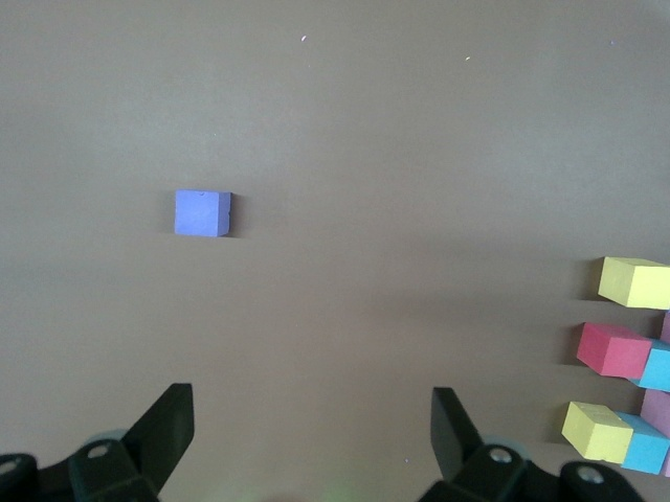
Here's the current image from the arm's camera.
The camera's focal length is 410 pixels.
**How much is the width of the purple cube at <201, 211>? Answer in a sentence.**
My estimate is 72mm.

